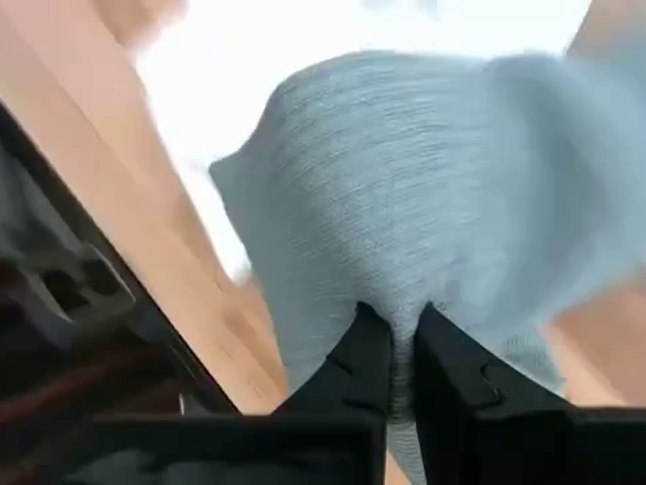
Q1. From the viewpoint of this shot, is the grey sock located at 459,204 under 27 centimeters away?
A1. Yep.

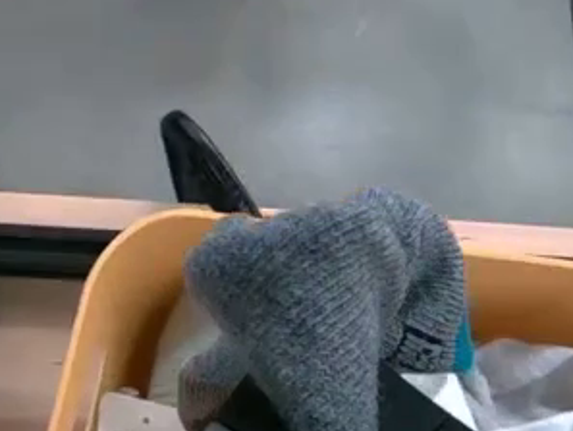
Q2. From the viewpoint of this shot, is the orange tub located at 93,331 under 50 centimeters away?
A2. Yep.

